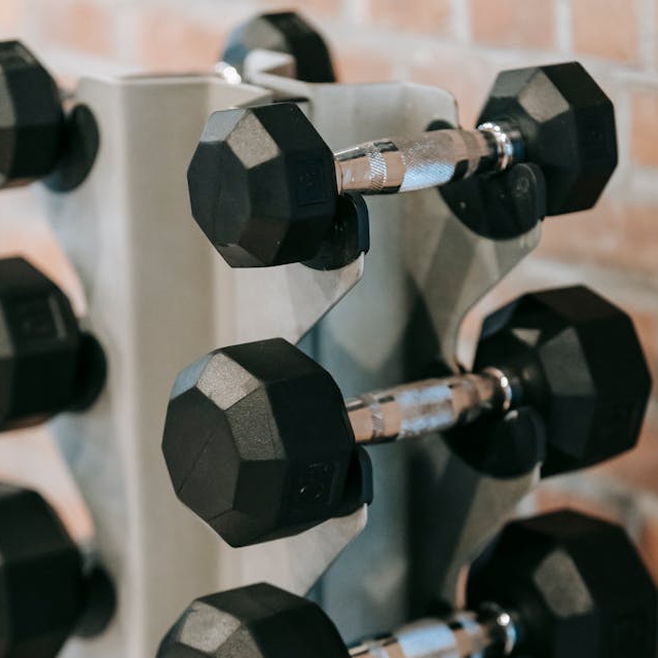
Input: Give the depth of the dumbbell at (313, 438) relative to the camera. [metres] A rough figure will do. Format: JSON
Output: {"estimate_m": 1.2}
